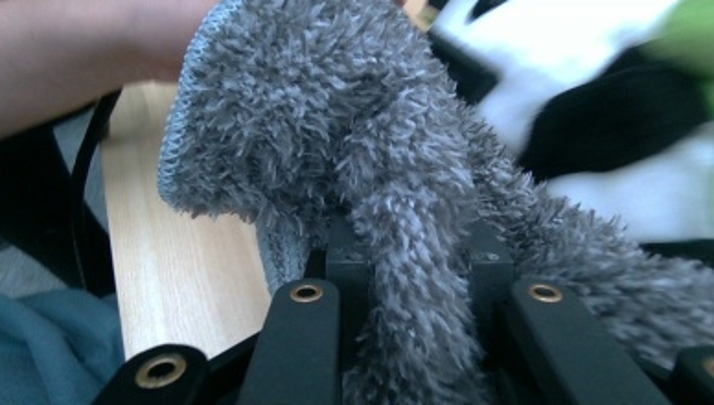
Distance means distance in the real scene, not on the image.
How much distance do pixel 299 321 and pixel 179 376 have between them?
18 millimetres

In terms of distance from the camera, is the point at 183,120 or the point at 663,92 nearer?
the point at 183,120

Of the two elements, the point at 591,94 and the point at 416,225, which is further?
the point at 591,94

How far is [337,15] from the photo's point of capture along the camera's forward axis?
92mm

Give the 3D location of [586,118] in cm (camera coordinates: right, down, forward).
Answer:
(7.9, -2.9, 13.6)

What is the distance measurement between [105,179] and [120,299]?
9.8 centimetres

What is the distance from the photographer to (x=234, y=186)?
0.325 ft

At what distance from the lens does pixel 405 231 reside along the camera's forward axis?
77 millimetres

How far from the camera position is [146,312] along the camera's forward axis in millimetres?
228

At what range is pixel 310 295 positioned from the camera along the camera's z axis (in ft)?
0.239

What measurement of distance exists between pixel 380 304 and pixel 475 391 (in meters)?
0.023

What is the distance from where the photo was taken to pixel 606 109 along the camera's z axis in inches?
5.15

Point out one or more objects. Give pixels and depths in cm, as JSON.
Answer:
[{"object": "cloth", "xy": [367, 170], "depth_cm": 8.6}, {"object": "blurred panda", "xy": [615, 104], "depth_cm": 12.9}]

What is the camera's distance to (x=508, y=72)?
161mm

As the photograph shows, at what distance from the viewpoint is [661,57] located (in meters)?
0.126

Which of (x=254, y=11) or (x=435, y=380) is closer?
(x=435, y=380)

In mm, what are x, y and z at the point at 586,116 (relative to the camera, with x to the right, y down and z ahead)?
(79, -30, 136)
